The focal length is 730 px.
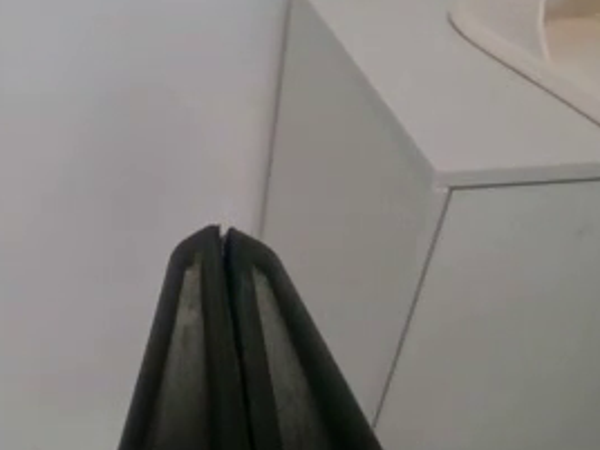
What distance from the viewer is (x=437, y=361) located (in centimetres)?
38.4

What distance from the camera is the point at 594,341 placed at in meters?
0.417

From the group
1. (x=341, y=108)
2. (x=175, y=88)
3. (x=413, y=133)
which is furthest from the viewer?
(x=175, y=88)

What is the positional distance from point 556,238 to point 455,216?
0.059m

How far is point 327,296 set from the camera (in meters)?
0.457

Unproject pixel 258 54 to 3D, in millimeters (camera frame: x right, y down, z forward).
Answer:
(-32, -120, 529)

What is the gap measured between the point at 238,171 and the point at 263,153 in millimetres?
24

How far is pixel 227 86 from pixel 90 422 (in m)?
0.374

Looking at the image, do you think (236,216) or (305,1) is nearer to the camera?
(305,1)

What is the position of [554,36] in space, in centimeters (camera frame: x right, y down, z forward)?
(12.2, -9.2, 39.6)

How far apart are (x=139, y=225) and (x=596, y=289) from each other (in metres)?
0.336

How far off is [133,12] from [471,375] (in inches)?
12.31

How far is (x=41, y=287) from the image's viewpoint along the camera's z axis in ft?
1.921

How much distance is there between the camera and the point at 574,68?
1.220ft

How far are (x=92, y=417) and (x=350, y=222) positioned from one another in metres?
0.414

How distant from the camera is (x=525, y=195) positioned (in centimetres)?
33.1

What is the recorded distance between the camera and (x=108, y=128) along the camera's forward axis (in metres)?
0.526

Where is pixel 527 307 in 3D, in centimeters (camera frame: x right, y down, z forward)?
(10.8, 4.1, 37.9)

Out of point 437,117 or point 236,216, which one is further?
point 236,216

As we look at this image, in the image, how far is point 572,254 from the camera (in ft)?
1.197

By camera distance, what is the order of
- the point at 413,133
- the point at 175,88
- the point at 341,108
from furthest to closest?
the point at 175,88
the point at 341,108
the point at 413,133

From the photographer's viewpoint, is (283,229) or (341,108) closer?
(341,108)

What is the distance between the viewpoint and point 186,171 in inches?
22.25
